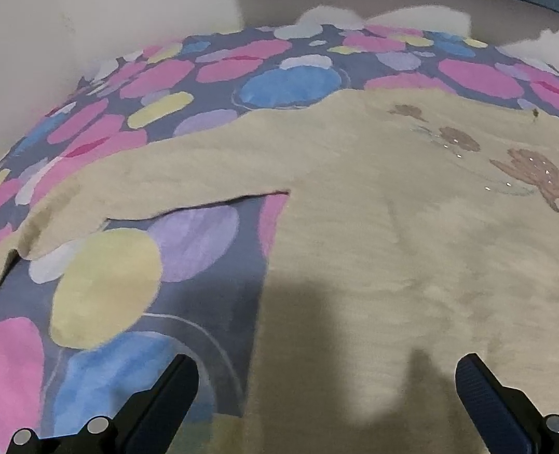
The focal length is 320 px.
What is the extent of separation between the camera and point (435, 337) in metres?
0.14

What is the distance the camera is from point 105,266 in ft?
0.73

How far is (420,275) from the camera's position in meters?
0.17

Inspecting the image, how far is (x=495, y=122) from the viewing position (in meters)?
0.31

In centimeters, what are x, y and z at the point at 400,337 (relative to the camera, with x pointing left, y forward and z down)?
(-6.0, 14.4, 5.5)

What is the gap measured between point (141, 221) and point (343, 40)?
0.56 m

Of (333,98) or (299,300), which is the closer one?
(299,300)

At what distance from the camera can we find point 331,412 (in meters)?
0.12

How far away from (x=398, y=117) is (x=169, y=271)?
27.9cm

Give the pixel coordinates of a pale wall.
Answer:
(64, 14)

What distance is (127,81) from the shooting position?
60.4cm

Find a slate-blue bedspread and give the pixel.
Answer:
(200, 278)

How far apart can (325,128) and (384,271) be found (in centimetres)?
18.8

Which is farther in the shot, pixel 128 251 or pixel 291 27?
pixel 291 27

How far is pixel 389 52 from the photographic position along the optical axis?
1.682 feet

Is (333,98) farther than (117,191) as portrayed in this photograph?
Yes

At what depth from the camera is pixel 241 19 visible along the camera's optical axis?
30.20 inches

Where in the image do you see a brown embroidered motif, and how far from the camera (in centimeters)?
(537, 170), 24.2 centimeters

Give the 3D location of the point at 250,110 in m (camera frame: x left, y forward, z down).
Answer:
(0.038, 0.377, -0.144)

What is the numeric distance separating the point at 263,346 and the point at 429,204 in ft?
0.51

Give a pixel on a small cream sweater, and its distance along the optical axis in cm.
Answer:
(427, 259), 17.9 cm
